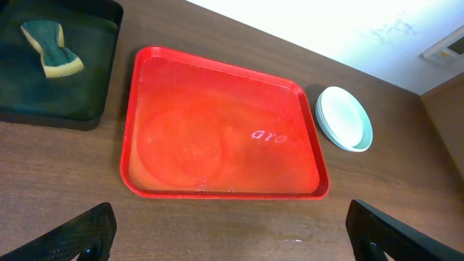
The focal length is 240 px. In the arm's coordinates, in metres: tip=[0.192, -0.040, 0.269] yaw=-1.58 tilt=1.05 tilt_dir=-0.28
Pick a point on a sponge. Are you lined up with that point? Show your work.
Sponge: pixel (42, 31)
Going straight down, the gripper lands at: (144, 251)
Gap right in the image ≈ -0.215 m
Gap up in the image ≈ 0.300 m
Image right, in the arm's axes = (cos(yaw), sin(yaw)) = (cos(-1.58), sin(-1.58)) = (-0.009, -1.000)
Image up, in the arm's axes = (-sin(yaw), cos(yaw)) = (1.000, -0.009)
Move = gap right × image right + gap up × image up = -0.215 × (-0.009, -1.000) + 0.300 × (1.000, -0.009) = (0.302, 0.212) m
Target = tip + move = (0.192, -0.040) + (0.302, 0.212) = (0.494, 0.172) m
Length of the move = √(0.302² + 0.212²) = 0.369 m
Lined up (within 0.02 m)? 0.369 ≥ 0.02, so no
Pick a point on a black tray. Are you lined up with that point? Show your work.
Black tray: pixel (60, 101)
Going straight down, the gripper lands at: (144, 251)
Gap right in the image ≈ -0.162 m
Gap up in the image ≈ 0.200 m
Image right, in the arm's axes = (cos(yaw), sin(yaw)) = (cos(-1.58), sin(-1.58)) = (-0.009, -1.000)
Image up, in the arm's axes = (-sin(yaw), cos(yaw)) = (1.000, -0.009)
Move = gap right × image right + gap up × image up = -0.162 × (-0.009, -1.000) + 0.200 × (1.000, -0.009) = (0.201, 0.160) m
Target = tip + move = (0.192, -0.040) + (0.201, 0.160) = (0.393, 0.120) m
Length of the move = √(0.201² + 0.160²) = 0.257 m
Lined up (within 0.02 m)? 0.257 ≥ 0.02, so no
